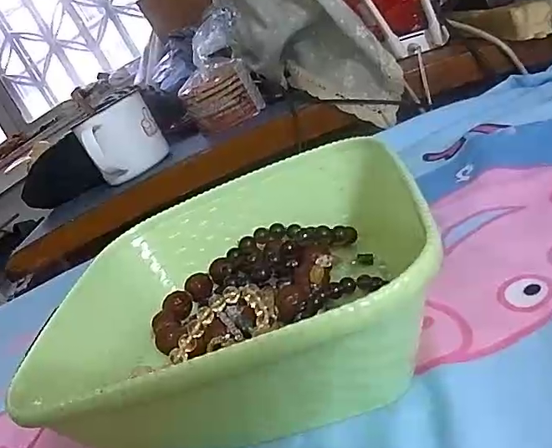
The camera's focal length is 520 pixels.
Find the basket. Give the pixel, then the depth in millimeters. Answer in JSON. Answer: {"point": [212, 404], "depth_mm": 147}
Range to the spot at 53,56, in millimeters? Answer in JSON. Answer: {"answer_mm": 1977}
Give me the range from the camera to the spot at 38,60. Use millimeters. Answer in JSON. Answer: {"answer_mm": 1977}
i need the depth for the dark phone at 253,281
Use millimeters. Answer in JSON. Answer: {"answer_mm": null}
